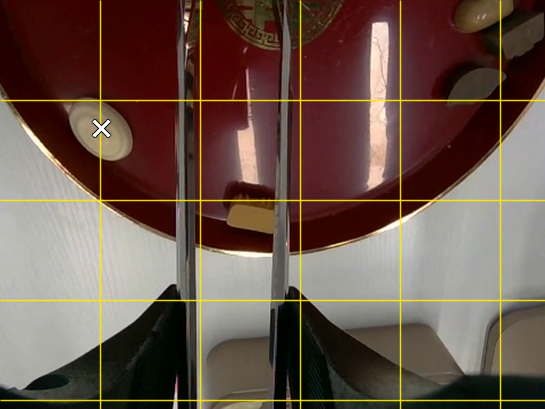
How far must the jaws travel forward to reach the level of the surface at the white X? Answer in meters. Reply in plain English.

The gripper's remaining advance to be level with the surface at the white X is 0.12 metres.

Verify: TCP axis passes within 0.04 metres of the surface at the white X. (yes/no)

No.

